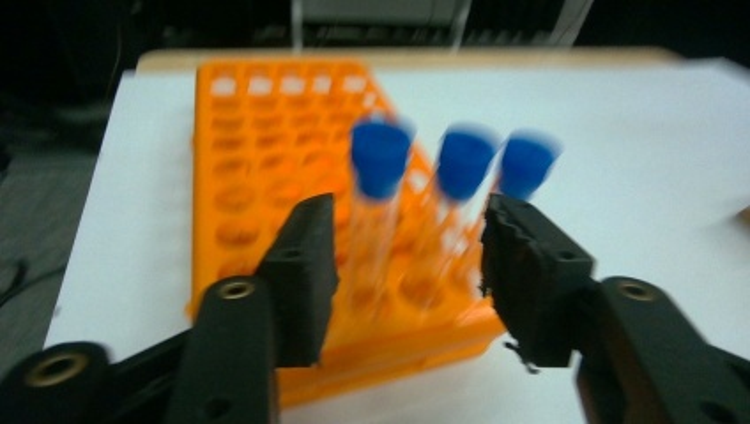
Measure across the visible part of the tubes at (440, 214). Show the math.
Actual size ~ 1.5 cm
Edges: (421, 207), (462, 223)
Apparent size = sqrt((462 - 421)**2 + (223 - 207)**2) = 44 px
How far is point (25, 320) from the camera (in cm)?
80.1
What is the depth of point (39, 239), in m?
0.950
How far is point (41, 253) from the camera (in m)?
0.921
